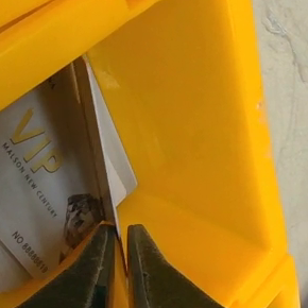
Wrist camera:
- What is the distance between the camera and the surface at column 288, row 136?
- Around 30.7 centimeters
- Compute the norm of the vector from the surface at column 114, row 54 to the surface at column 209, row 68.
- Around 4.1 centimeters
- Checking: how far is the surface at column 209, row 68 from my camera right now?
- Around 12.7 centimeters
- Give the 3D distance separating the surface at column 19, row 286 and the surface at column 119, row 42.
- Around 10.0 centimeters
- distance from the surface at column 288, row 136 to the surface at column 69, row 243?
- Around 17.9 centimeters
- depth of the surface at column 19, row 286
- Around 17.5 centimeters
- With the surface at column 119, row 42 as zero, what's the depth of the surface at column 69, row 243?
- Around 3.5 centimeters
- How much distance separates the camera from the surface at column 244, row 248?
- Around 16.6 centimeters
